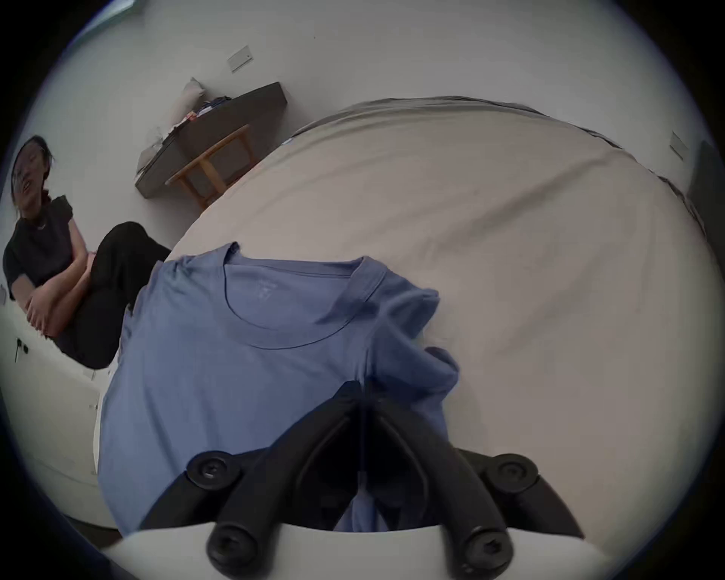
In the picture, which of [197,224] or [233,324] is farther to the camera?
[197,224]

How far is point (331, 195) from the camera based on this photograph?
0.219 metres

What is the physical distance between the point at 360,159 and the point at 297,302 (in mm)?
207

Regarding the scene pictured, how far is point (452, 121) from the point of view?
0.292 metres

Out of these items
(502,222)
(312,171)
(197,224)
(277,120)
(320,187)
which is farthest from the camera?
(277,120)

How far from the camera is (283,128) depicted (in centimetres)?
87.6

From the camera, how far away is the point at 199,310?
212 millimetres

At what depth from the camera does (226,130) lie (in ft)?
1.761

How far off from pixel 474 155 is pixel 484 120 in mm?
201

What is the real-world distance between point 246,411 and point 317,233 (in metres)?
0.170

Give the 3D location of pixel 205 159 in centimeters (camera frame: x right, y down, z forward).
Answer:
(-52.9, -44.0, 50.2)

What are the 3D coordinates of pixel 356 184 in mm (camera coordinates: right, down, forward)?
(-7, -118, 219)

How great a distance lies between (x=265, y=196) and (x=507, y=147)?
35.2 cm

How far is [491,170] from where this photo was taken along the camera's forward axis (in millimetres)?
180

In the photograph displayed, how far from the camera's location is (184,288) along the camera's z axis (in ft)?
0.782

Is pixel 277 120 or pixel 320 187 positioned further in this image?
pixel 277 120

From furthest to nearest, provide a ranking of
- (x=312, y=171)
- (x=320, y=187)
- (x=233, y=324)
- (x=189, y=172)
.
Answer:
(x=189, y=172) → (x=312, y=171) → (x=320, y=187) → (x=233, y=324)

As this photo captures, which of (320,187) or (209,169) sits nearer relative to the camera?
(320,187)

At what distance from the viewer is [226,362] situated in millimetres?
169

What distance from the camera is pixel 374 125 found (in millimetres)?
343

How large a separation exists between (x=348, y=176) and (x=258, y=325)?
0.640 feet

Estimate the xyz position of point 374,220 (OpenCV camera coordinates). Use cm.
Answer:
(1.0, -6.1, 18.0)

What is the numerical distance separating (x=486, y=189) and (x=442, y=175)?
49mm
